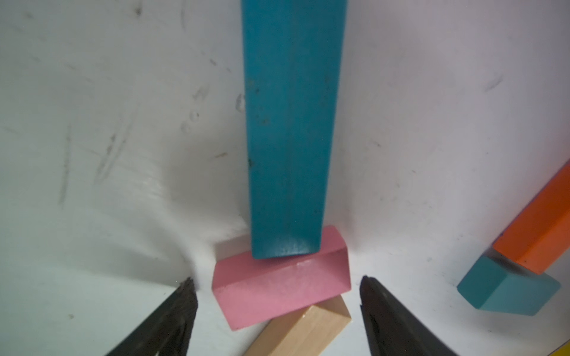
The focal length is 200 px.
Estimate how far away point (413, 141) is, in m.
0.086
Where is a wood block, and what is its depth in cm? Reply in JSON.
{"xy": [297, 334], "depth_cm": 10.3}
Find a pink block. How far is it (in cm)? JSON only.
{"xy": [260, 289], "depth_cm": 8.6}
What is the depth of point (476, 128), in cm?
8.8
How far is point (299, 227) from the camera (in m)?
0.078
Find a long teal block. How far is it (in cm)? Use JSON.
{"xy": [294, 31], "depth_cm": 5.4}
